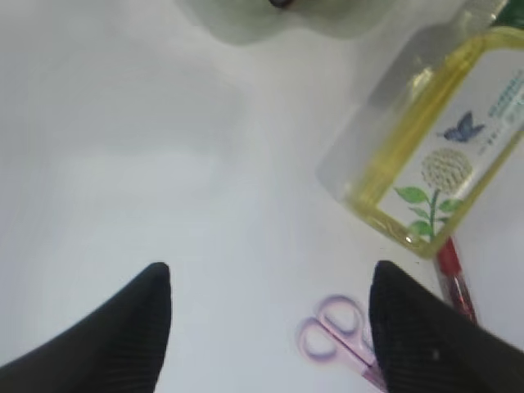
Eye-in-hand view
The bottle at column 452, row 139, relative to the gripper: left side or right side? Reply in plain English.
In this image, the bottle at column 452, row 139 sits on the gripper's right.
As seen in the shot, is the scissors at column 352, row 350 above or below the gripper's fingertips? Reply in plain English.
The scissors at column 352, row 350 appears below the gripper's fingertips in the shot.
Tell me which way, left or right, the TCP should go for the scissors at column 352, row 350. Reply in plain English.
With respect to the fingers, the scissors at column 352, row 350 are located on the right.
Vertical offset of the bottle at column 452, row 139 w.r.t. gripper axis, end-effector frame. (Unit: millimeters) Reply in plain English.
To line the gripper up with the bottle at column 452, row 139 in its own frame, it must move 14 mm up.
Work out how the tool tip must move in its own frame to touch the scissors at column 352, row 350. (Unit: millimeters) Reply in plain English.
Measured from the fingertips in the end effector's frame, the scissors at column 352, row 350 lie 62 mm right, 147 mm down and 132 mm forward.
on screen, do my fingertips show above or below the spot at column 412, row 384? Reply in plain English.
The fingertips appear above the spot at column 412, row 384 in the image.
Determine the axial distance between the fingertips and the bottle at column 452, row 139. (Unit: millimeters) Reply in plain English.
In the gripper's forward direction, the gap from the tips to the bottle at column 452, row 139 measures 121 mm.
